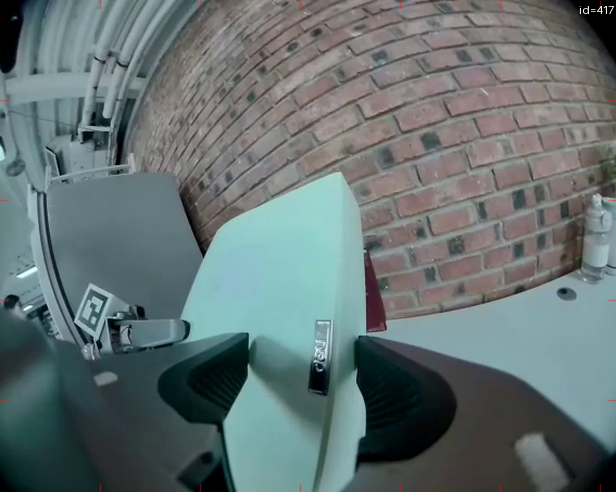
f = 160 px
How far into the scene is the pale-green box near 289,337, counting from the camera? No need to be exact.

about 0.08 m

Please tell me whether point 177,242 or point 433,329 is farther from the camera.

point 177,242

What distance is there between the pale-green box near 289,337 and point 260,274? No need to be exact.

about 0.05 m

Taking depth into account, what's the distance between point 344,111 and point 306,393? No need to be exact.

about 0.47 m

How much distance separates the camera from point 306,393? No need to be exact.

about 0.06 m

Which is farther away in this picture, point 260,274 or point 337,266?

point 260,274

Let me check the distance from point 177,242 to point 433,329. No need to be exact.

about 0.84 m

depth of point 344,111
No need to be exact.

about 0.32 m

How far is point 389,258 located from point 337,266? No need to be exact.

about 0.34 m

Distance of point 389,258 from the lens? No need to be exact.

about 0.38 m

